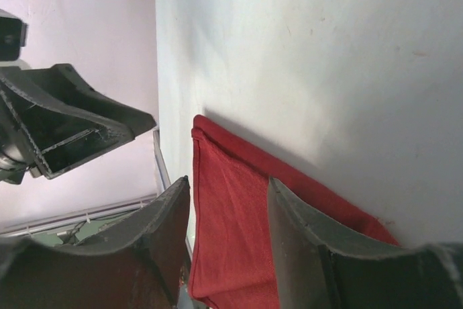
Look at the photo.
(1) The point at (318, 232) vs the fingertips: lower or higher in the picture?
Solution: lower
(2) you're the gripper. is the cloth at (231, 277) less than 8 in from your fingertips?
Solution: yes
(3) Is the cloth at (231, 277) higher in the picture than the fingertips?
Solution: no
